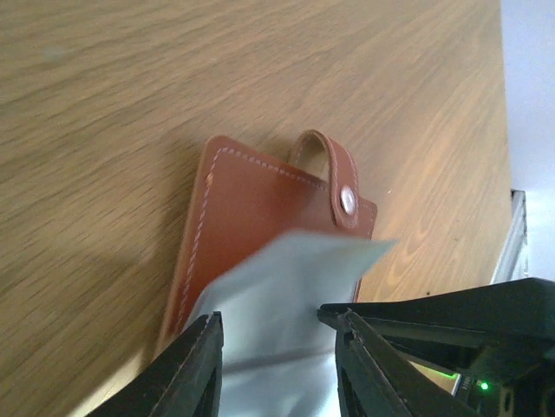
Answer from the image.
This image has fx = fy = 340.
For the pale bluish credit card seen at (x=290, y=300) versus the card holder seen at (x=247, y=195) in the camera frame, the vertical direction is down.
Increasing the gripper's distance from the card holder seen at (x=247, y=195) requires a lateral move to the right.
